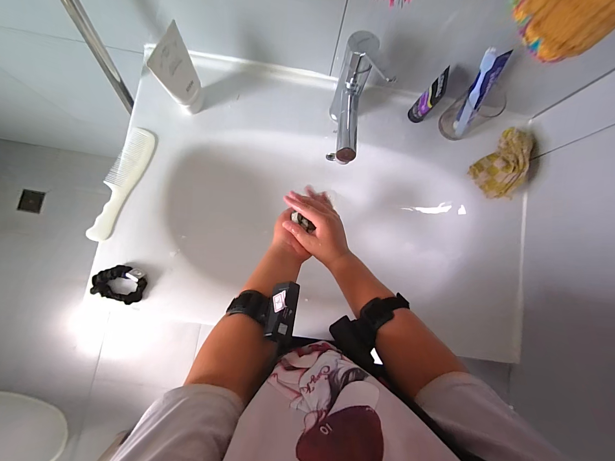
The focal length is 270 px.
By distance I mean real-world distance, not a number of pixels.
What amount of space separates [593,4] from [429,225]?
0.528m

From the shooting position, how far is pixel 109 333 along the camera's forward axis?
4.129 ft

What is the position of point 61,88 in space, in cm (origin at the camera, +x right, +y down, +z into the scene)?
(-144.3, -83.6, 157.0)

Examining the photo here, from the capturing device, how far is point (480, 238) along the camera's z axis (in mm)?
562

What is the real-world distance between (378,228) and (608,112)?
436 mm

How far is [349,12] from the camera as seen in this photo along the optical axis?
0.434 m

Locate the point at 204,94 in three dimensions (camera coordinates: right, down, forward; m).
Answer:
(-0.197, -0.261, 0.513)

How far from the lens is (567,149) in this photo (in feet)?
1.631

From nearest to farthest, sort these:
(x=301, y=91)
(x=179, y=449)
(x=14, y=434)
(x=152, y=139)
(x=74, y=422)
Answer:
(x=179, y=449) → (x=152, y=139) → (x=301, y=91) → (x=74, y=422) → (x=14, y=434)

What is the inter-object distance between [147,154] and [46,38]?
1680 millimetres

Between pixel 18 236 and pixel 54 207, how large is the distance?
0.248 metres

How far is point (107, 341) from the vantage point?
1.254 metres

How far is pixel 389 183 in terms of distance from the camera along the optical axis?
0.635m

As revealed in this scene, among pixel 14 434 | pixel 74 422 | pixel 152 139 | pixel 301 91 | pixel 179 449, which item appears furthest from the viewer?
pixel 14 434

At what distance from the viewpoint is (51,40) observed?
4.743 ft

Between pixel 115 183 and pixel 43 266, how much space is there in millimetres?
1553

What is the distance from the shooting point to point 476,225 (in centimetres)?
56.5

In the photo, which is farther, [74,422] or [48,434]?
[48,434]

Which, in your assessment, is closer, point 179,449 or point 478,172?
point 179,449

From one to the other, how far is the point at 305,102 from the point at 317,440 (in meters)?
0.572

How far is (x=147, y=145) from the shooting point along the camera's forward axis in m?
0.501

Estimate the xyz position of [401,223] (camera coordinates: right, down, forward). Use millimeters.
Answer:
(228, -18, 647)

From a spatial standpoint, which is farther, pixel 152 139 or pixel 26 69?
pixel 26 69
